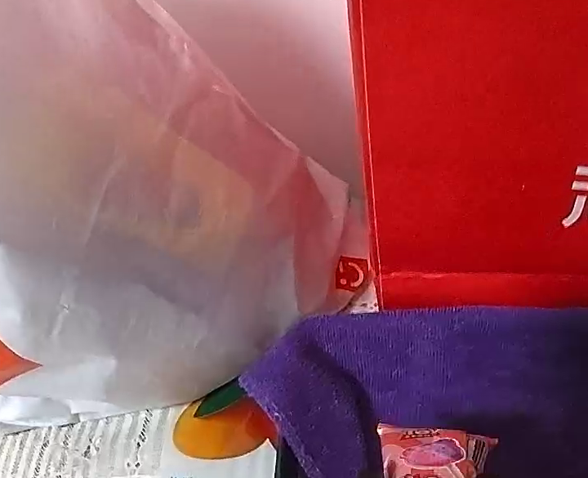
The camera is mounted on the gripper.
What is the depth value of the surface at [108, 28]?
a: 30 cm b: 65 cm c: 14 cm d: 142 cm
c
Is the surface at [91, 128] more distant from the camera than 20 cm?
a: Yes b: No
b
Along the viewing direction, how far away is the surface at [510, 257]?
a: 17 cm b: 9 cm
a
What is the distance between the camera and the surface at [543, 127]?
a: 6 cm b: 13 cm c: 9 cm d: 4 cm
b
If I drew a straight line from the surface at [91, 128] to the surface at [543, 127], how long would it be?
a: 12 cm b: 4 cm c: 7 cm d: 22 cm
a
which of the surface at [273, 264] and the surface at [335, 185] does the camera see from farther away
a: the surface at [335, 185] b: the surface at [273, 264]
a
